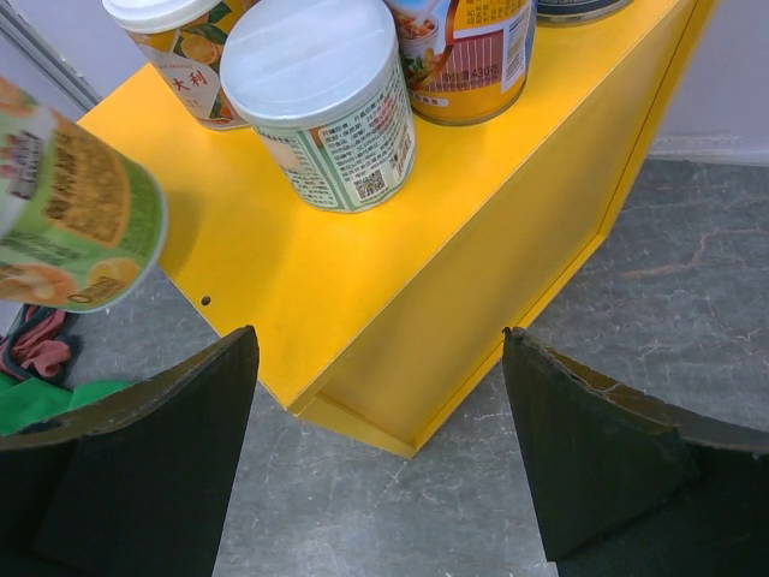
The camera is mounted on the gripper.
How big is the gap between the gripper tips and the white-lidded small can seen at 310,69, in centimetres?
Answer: Distance is 10 cm.
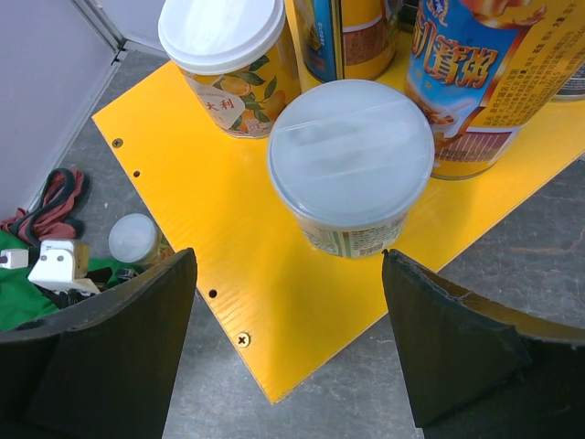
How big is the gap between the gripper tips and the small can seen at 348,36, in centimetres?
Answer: Distance is 13 cm.
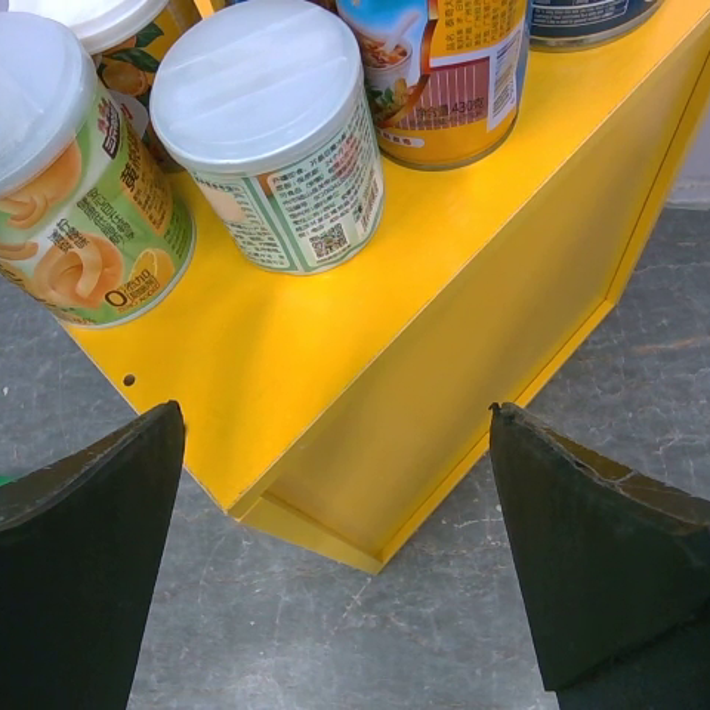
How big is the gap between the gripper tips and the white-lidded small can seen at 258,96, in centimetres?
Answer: Distance is 10 cm.
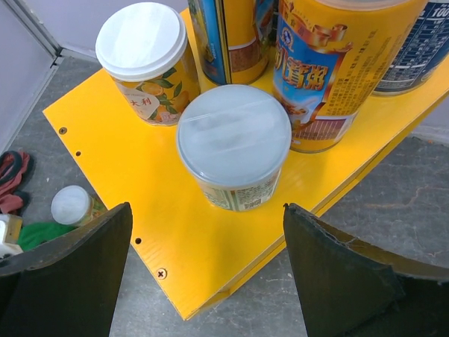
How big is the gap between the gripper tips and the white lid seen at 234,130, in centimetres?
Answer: Distance is 5 cm.
